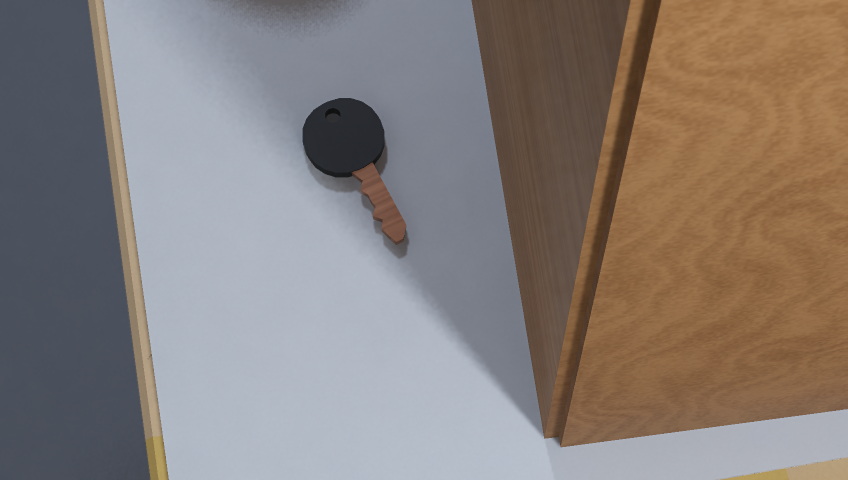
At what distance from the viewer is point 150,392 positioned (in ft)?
1.65

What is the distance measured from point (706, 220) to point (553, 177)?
0.05 metres

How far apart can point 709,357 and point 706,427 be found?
5.5 cm

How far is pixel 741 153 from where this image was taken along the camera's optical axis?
347mm

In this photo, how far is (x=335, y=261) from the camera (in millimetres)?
515

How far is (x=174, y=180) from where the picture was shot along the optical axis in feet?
1.72

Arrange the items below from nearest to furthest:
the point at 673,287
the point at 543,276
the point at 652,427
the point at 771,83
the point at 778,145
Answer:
the point at 771,83, the point at 778,145, the point at 673,287, the point at 543,276, the point at 652,427

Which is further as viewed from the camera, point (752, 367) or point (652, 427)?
point (652, 427)

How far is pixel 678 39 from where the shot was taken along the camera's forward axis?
0.30m

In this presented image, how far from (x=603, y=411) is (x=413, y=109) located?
0.10 meters

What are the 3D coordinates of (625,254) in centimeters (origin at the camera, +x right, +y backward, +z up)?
(3.7, -38.3, -0.3)

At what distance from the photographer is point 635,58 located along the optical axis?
1.030 ft

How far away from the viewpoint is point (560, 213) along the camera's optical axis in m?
0.41

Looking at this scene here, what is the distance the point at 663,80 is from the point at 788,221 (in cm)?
7.2

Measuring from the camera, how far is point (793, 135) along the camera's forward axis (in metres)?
0.34

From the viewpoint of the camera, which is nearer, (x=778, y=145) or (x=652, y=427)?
(x=778, y=145)

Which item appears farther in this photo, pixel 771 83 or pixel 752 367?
pixel 752 367

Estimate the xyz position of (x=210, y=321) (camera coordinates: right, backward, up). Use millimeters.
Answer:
(-52, -509, -20)

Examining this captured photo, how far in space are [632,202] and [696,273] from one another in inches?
1.69

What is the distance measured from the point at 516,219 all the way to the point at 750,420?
7.3cm

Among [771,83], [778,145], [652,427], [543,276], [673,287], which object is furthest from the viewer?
[652,427]

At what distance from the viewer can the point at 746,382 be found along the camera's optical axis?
46.9cm

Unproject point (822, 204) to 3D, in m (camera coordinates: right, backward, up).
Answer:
(0.071, -0.373, 0.006)
